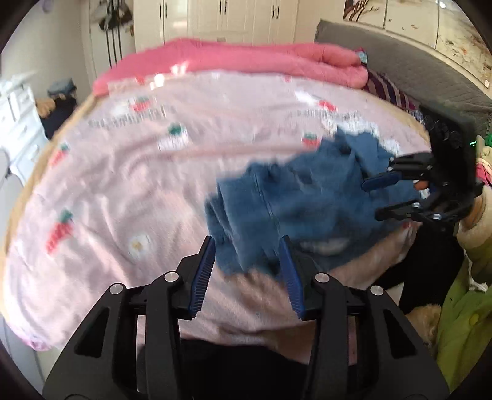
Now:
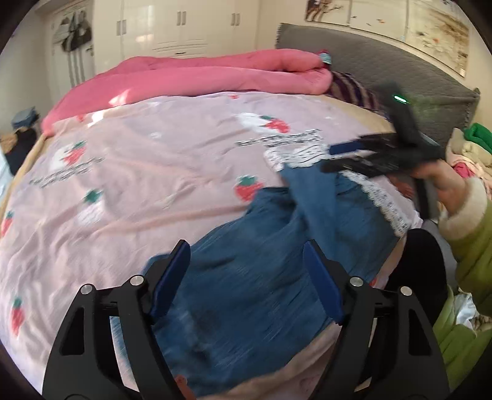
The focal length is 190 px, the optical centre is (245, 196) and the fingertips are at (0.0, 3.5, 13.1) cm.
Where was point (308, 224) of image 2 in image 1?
[360, 159]
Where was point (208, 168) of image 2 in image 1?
[278, 123]
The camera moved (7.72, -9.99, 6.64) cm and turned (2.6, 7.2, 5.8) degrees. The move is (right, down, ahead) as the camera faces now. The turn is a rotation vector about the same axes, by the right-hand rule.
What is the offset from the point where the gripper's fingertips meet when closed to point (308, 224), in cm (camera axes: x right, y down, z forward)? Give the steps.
In image 1: (360, 159)
Lens distortion: too large to triangulate
Depth ≈ 24.9 cm
Right of the camera ≈ 8.7 cm
Down from the camera ≈ 3.9 cm
From the fingertips = (right, down, depth) - fingertips = (8.7, 3.9, 24.9) - (0.0, 3.5, 13.1) = (8.7, 0.4, 11.8) cm
Between the fingers? no
